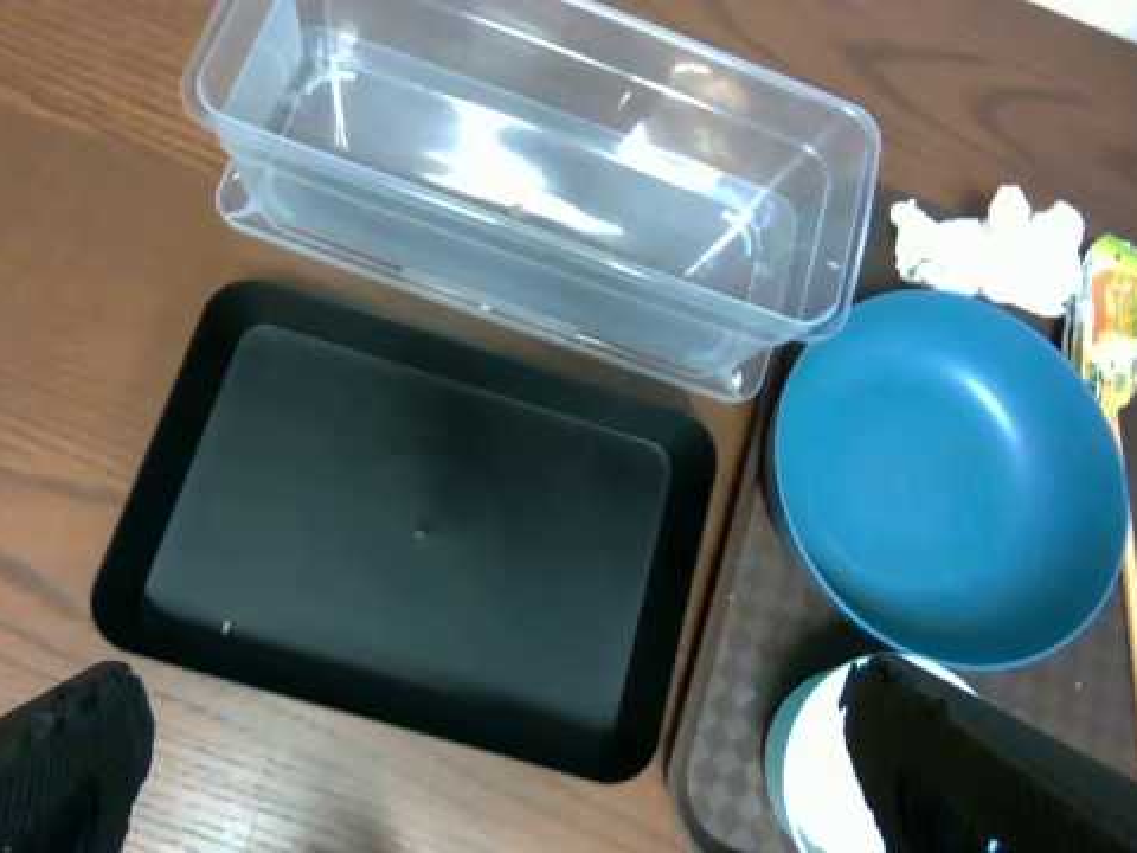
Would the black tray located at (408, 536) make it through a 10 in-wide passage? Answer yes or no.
Yes

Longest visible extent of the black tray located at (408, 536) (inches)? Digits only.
11.1

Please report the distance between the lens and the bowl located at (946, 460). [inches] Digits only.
17.5

